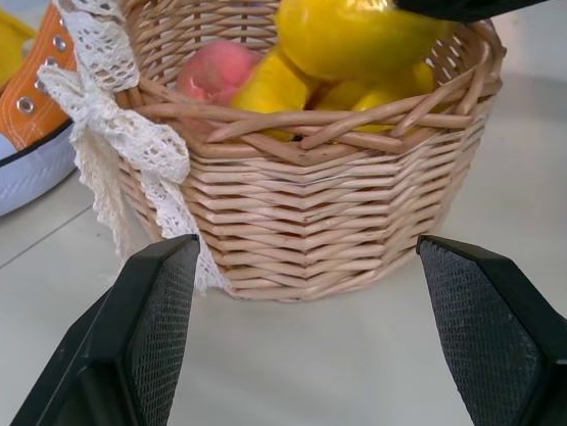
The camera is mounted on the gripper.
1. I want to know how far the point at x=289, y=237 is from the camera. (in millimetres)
163 mm
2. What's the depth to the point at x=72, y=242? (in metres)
0.230 m
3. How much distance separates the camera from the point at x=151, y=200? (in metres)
0.159 m
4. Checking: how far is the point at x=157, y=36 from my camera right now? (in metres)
0.241 m
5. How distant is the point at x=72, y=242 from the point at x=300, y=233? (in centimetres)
14.8 cm
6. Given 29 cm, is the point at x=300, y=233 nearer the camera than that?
yes
